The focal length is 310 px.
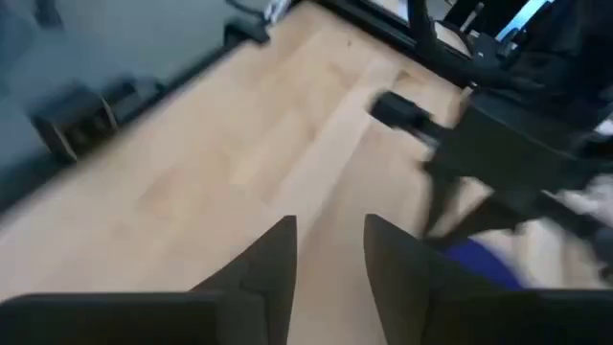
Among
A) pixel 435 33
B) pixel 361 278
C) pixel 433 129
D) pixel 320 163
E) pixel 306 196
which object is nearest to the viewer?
pixel 433 129

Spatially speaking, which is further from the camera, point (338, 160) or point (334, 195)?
point (338, 160)

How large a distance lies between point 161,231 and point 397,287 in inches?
8.53

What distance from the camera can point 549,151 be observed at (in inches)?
5.24

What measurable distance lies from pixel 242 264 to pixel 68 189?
24.5 cm

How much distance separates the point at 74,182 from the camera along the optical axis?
24.7 centimetres

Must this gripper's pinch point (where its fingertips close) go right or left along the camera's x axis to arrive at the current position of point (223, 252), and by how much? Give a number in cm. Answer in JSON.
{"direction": "left", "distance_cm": 7.5}

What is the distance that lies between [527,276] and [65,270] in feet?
1.378

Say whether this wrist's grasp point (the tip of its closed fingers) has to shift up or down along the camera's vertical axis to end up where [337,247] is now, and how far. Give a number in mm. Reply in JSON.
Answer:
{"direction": "down", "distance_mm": 47}

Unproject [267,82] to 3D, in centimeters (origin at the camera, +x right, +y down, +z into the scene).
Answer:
(-4.4, -11.2, 37.8)

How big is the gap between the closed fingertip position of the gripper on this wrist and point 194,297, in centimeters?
7.7

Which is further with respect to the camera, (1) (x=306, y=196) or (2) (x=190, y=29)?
(2) (x=190, y=29)

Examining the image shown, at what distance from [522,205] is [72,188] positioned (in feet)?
1.026

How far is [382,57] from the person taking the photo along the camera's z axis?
48.5 cm

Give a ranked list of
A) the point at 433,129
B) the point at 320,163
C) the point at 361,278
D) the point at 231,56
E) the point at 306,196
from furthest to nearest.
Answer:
the point at 231,56 → the point at 320,163 → the point at 306,196 → the point at 361,278 → the point at 433,129

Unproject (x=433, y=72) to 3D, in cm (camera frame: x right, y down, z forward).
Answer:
(20.9, -16.7, 50.4)

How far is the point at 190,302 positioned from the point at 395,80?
0.477 meters

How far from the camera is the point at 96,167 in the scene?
0.851 feet

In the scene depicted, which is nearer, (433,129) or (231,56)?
(433,129)

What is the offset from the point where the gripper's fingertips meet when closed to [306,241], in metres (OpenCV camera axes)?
(-0.008, 0.039, 0.169)

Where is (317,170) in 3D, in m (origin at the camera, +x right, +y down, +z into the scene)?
(0.014, -0.006, 0.327)

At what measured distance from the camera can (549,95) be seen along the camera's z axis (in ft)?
0.514

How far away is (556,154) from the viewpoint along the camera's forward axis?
131 millimetres

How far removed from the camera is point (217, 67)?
0.368 m

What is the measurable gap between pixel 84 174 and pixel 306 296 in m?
0.206

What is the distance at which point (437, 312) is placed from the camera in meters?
0.060

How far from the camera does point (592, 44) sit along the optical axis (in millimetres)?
145
